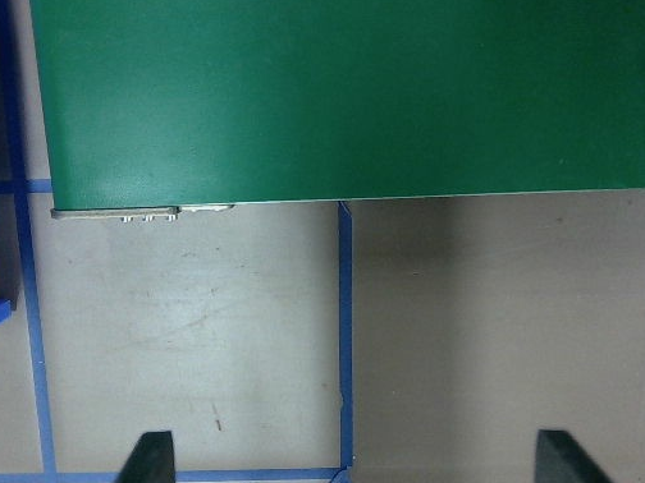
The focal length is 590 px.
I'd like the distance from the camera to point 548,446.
139 millimeters
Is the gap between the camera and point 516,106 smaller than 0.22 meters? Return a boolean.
false
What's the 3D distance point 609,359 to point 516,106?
234 millimeters
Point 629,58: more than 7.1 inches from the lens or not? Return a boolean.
true
